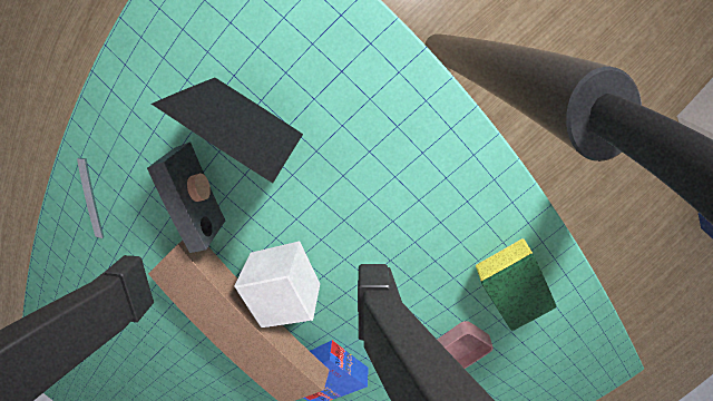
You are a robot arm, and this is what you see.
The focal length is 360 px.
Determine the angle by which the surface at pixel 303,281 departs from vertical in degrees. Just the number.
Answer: 0
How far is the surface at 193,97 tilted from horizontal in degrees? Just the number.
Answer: 90
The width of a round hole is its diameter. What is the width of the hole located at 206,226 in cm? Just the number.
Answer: 1.9
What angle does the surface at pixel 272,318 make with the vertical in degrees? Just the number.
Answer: 90
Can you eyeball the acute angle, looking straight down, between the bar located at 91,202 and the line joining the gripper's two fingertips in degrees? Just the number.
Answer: 83
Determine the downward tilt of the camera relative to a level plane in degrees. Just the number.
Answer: 63
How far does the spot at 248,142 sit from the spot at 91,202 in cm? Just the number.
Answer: 27.0
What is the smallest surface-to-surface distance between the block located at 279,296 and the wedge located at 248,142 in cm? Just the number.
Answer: 8.5
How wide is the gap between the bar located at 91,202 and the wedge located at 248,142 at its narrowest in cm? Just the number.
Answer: 17.1
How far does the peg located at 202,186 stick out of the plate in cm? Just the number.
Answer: 0.9
